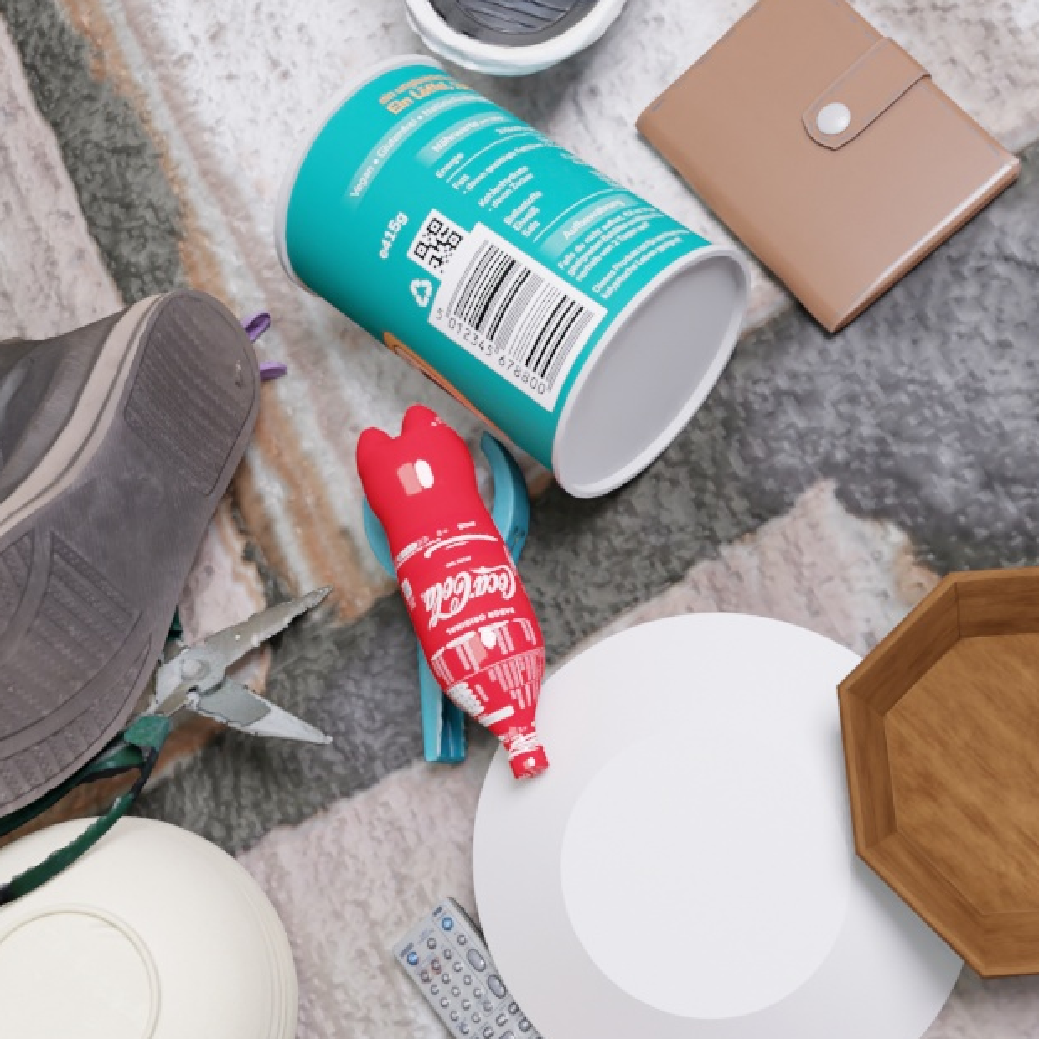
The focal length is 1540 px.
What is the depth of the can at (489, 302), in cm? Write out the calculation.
Opposite edges: (326, 119), (699, 410)
Actual span ≈ 17.2 cm
Apparent span = √((699 - 326)² + (410 - 119)²) = 473 px
Distance from the camera = focal length · actual span / apparent span = 1540 · 17.2 / 473 = 56.0 cm
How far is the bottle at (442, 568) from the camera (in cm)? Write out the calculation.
Opposite edges: (405, 415), (464, 757)
Actual span ≈ 12.4 cm
Apparent span = √((464 - 405)² + (757 - 415)²) = 347 px
Distance from the camera = focal length · actual span / apparent span = 1540 · 12.4 / 347 = 55.0 cm
